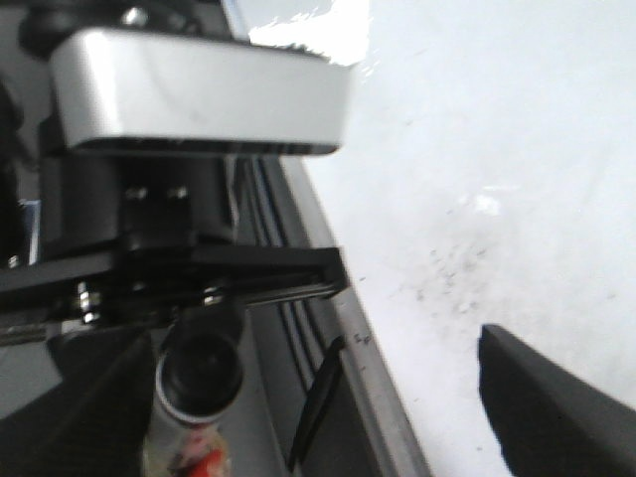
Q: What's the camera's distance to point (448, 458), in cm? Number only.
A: 25.5
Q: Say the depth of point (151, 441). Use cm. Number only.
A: 12.3
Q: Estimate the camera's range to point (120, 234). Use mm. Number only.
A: 144
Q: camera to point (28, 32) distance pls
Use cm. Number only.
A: 16.0
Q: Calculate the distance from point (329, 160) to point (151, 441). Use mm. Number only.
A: 311
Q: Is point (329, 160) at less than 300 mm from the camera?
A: no
